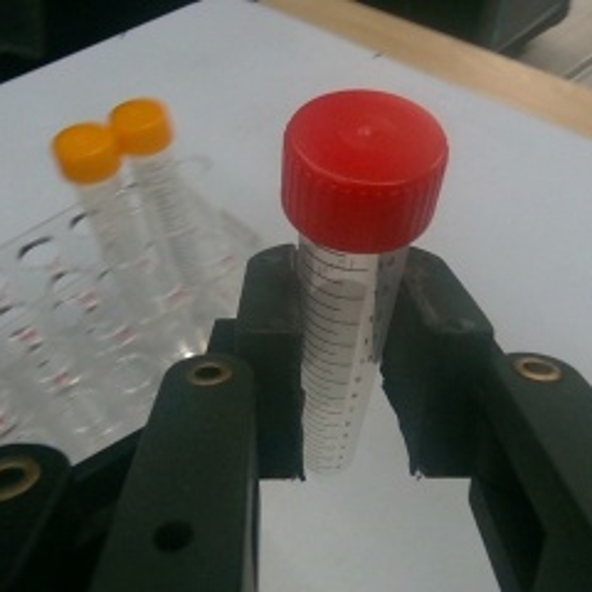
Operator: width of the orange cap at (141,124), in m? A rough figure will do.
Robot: 0.02 metres.
